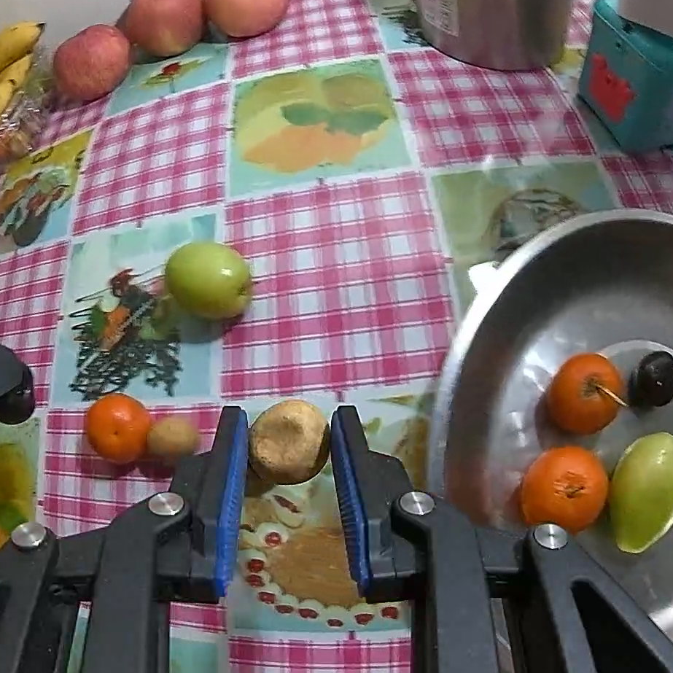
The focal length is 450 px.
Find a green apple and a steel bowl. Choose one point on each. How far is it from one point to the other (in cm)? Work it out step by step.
Green apple: at (206, 275), depth ≈ 21.4 cm
Steel bowl: at (623, 286), depth ≈ 18.4 cm
Difference across the image ≈ 21.5 cm
Depth difference = 21.4 − 18.4 = 3.0 cm
Straight-line distance = √(difference across the image² + depth difference²) = √(21.5² + 3.0²) = 21.7 cm
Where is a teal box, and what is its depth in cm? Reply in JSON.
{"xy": [632, 78], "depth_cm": 17.2}
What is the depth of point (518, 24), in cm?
22.8
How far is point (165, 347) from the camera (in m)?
0.244
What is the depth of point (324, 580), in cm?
17.7
